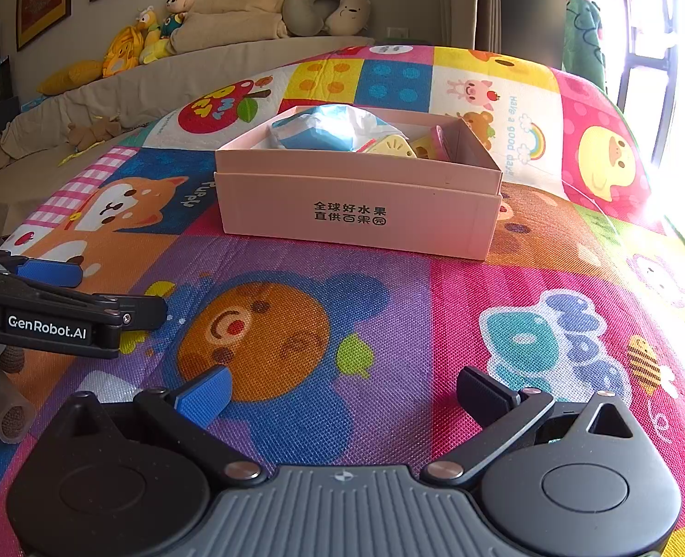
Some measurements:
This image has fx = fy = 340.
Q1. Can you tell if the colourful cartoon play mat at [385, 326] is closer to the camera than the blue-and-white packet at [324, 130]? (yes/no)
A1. Yes.

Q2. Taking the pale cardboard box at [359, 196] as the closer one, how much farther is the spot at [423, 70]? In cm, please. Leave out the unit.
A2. 19.5

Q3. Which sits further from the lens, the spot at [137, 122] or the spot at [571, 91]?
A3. spot at [137, 122]

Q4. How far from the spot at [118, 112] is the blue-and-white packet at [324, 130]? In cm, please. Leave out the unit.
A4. 139.3

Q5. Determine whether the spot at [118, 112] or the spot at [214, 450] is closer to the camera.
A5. spot at [214, 450]

